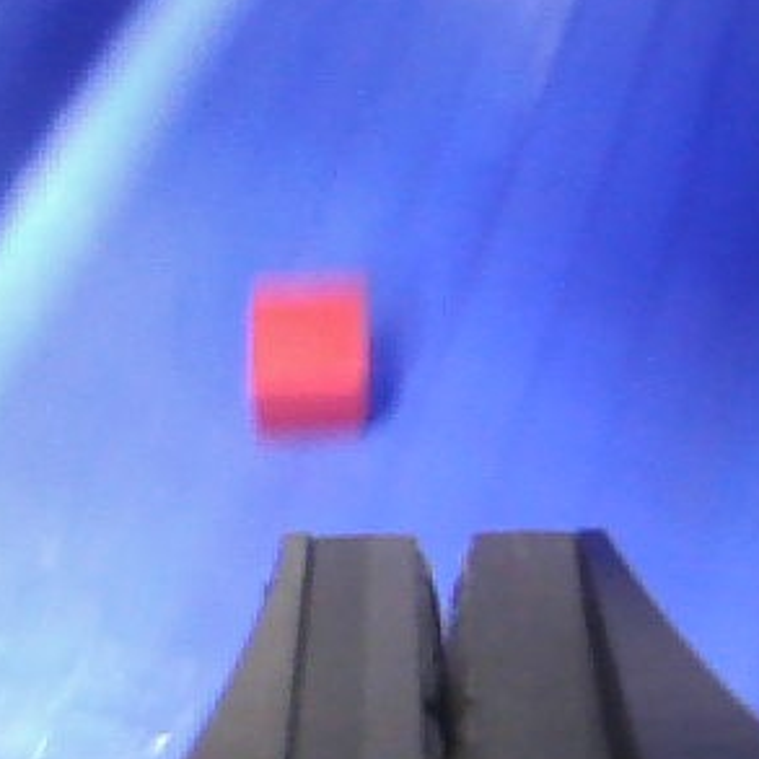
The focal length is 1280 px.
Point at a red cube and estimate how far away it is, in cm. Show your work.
Location: (312, 322)
Opposite edges: (309, 281), (309, 431)
Apparent size = 431 - 281 = 150 px
Actual size ≈ 4.8 cm
Distance = focal length · actual size / apparent size = 1280 · 4.8 / 150 = 41.0 cm
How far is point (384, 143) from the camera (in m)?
0.49
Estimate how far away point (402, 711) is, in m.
0.09
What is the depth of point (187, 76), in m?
0.50
